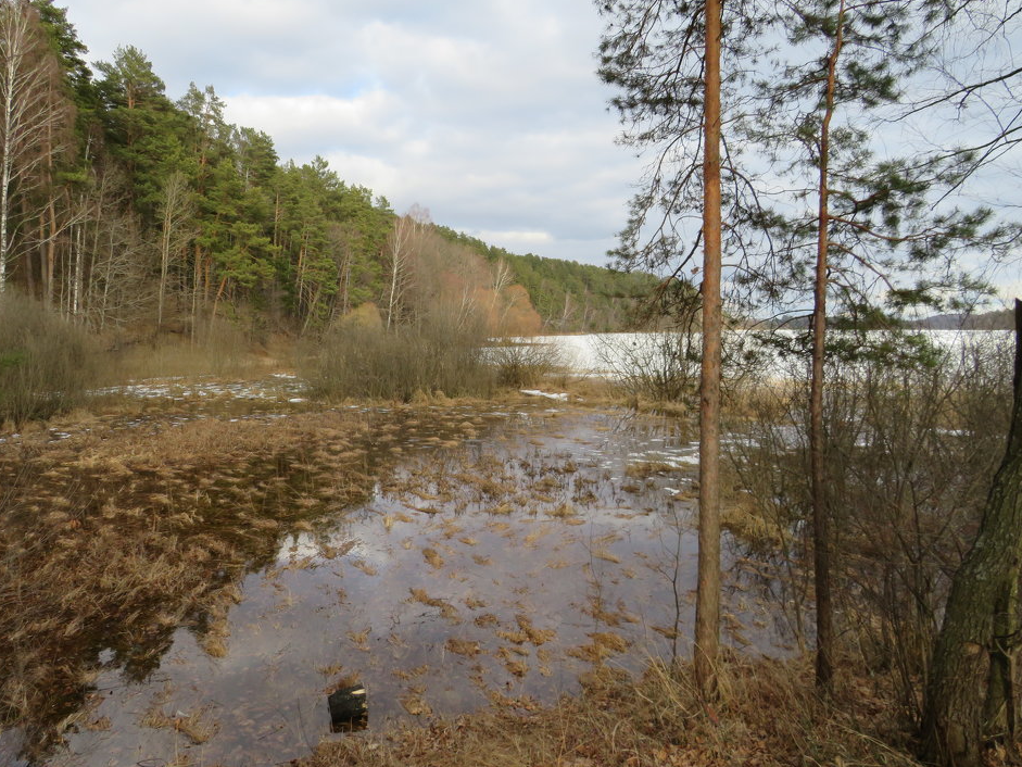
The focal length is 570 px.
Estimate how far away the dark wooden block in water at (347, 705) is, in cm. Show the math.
Edges: (347, 686), (347, 731)
Actual size: about 31.0 cm
Size in pixels = 731 - 686 = 45 px
Distance from the camera = focal length * actual size / size in pixels = 570 * 31.0 / 45 = 392.7 cm
